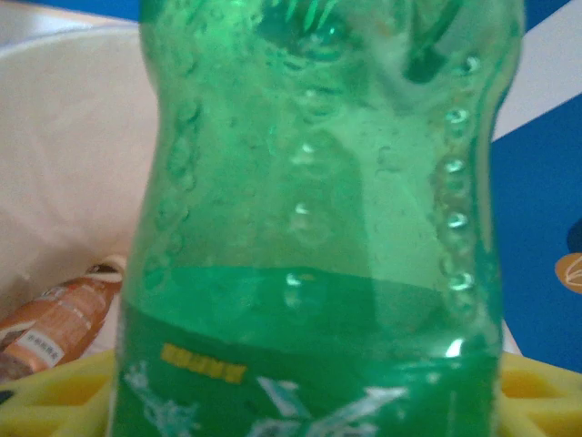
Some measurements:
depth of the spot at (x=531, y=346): 573 millimetres
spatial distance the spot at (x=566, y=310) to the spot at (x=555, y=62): 357 millimetres
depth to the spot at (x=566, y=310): 529 millimetres
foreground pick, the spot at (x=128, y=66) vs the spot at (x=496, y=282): The spot at (x=128, y=66)
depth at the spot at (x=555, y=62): 482 millimetres
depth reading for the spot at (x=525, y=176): 533 millimetres
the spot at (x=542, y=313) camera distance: 552 millimetres
